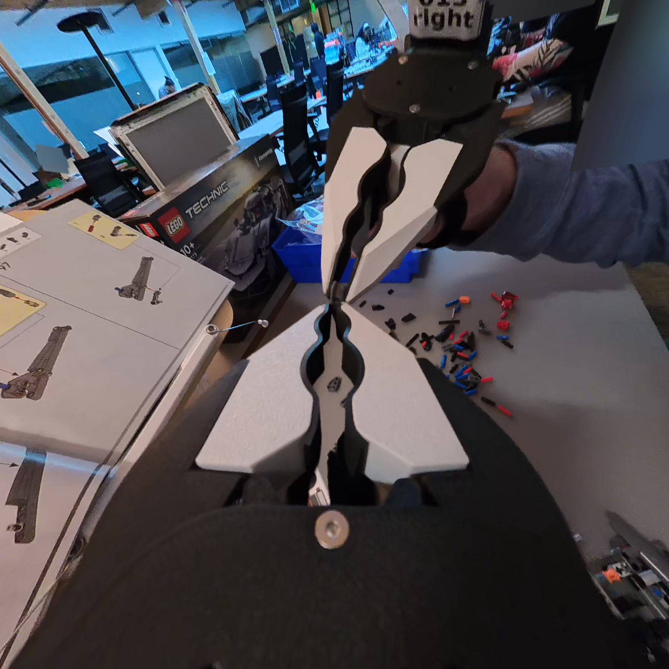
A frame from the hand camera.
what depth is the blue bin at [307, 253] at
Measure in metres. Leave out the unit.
0.564
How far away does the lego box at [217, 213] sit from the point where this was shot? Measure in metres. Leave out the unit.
0.482
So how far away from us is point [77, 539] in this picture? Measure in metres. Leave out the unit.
0.176
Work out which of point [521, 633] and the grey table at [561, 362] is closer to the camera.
point [521, 633]
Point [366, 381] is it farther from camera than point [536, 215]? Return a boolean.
False
